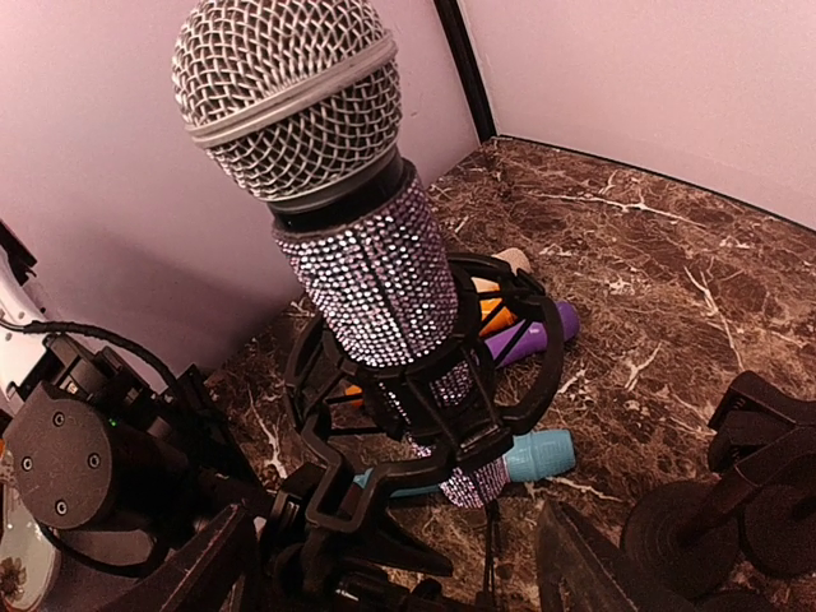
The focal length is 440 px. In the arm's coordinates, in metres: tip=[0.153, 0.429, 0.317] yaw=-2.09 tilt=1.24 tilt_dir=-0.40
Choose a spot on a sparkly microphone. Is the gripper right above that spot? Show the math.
Sparkly microphone: pixel (351, 255)
Where the gripper would land: (515, 607)
Error right in the picture: about 0.003 m
Error up in the picture: about 0.049 m
Picture right, in the arm's axes = (cos(yaw), sin(yaw)) = (cos(-2.09), sin(-2.09)) = (-0.496, -0.868)
Picture up, in the arm's axes = (-sin(yaw), cos(yaw)) = (0.868, -0.496)
Move = error right * picture right + error up * picture up = 0.003 * (-0.496, -0.868) + 0.049 * (0.868, -0.496) = (0.041, -0.027) m
Goal = tip + move = (0.153, 0.429) + (0.041, -0.027) = (0.194, 0.402) m
Length of the move = sqrt(0.041^2 + (-0.027)^2) = 0.049 m
Lined up (within 0.02 m)? 0.049 >= 0.02, so no
